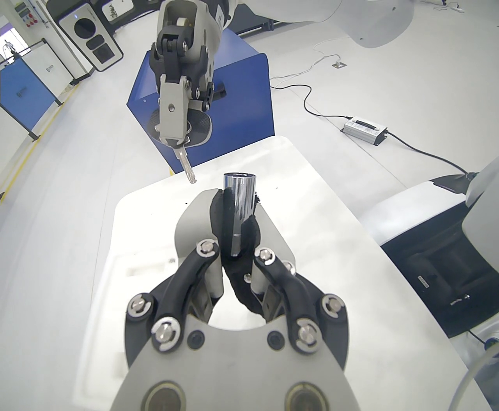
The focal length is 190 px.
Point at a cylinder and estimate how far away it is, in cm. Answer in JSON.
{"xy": [238, 184], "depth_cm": 11.4}
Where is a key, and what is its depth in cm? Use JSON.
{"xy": [181, 153], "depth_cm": 17.3}
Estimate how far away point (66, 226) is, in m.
1.544
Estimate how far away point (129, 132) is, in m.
2.207
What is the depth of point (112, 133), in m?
2.310
